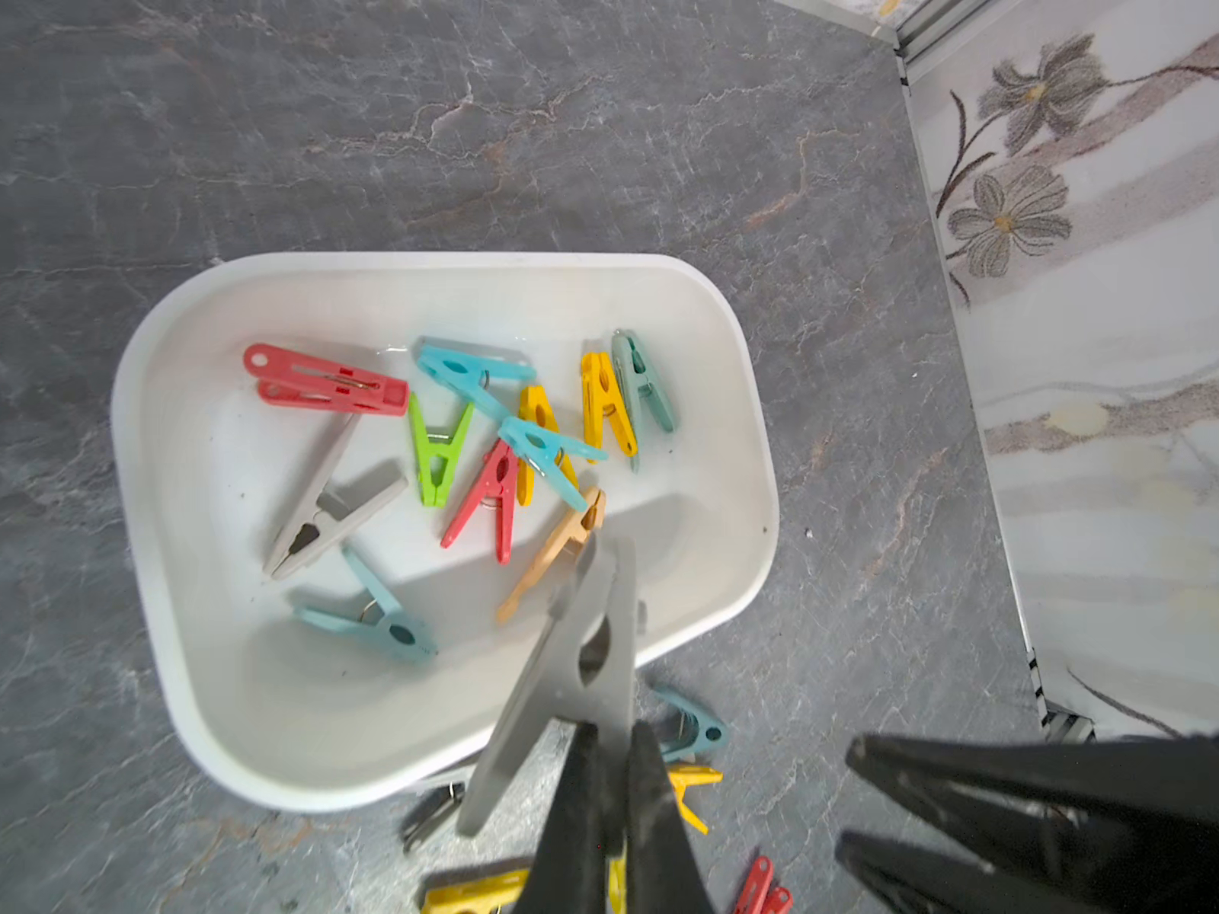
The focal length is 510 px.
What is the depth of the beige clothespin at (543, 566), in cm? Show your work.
Physical size ≈ 7.7 cm
Edge pixels: (497, 621), (604, 495)
Size in pixels = sqrt((604 - 497)^2 + (621 - 495)^2) = 165 px
Distance from the camera = focal length * physical size / size in pixels = 510 * 7.7 / 165 = 23.8 cm
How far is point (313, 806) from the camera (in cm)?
14.9
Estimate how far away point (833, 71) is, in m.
0.45
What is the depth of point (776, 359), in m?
0.37
